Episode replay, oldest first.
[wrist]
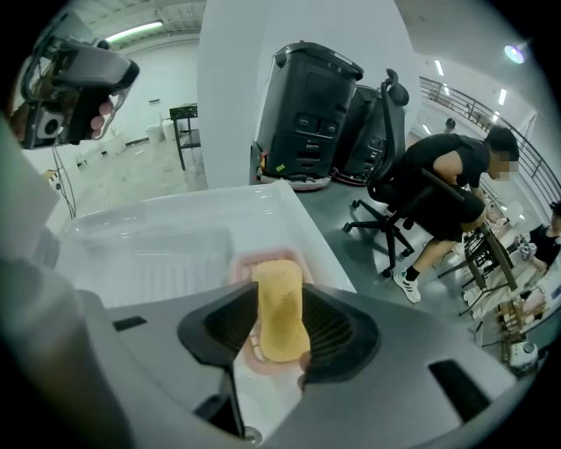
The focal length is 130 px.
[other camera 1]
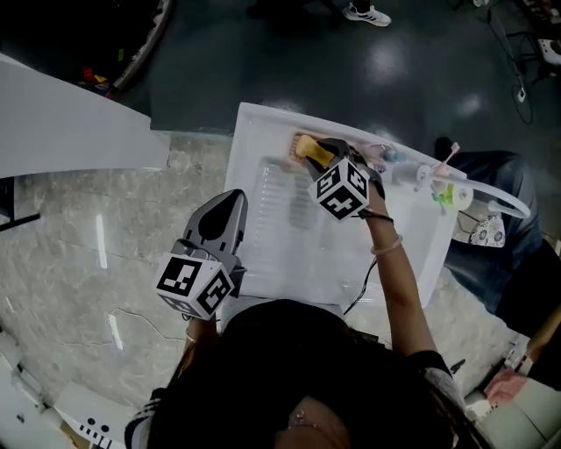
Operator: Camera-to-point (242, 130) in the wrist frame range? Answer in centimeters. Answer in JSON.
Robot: {"estimate_cm": 52.8}
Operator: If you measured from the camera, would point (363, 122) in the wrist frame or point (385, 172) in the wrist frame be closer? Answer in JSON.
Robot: {"estimate": "point (385, 172) in the wrist frame"}
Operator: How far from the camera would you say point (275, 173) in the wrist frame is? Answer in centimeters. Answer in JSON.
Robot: {"estimate_cm": 96.2}
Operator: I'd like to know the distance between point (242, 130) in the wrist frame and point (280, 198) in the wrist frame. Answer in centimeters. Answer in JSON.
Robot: {"estimate_cm": 50.6}
